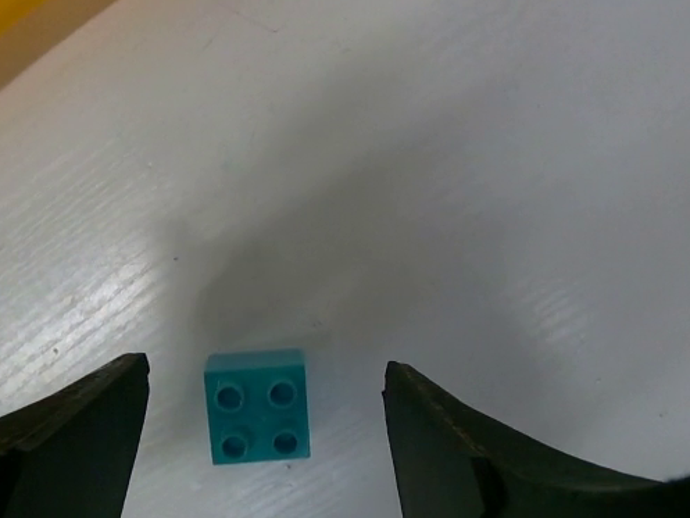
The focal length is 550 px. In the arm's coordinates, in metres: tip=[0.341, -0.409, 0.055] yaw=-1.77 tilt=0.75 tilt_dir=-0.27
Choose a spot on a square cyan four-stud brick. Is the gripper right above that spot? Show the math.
Square cyan four-stud brick: at (256, 413)
Spot straight below the gripper: (261, 357)
Gap right in the picture ≈ -0.002 m
Gap up in the picture ≈ -0.017 m
Picture right, in the arm's axes = (cos(yaw), sin(yaw)) = (cos(-1.77), sin(-1.77)) = (-0.198, -0.980)
Picture up, in the arm's axes = (-sin(yaw), cos(yaw)) = (0.980, -0.198)
Move = gap right × picture right + gap up × picture up = -0.002 × (-0.198, -0.980) + (-0.017) × (0.980, -0.198) = (-0.016, 0.005) m
Goal = tip + move = (0.341, -0.409) + (-0.016, 0.005) = (0.325, -0.404) m
Length of the move = √((-0.016)² + 0.005²) = 0.017 m
Lined up (within 0.02 m)? 0.017 < 0.02, so yes
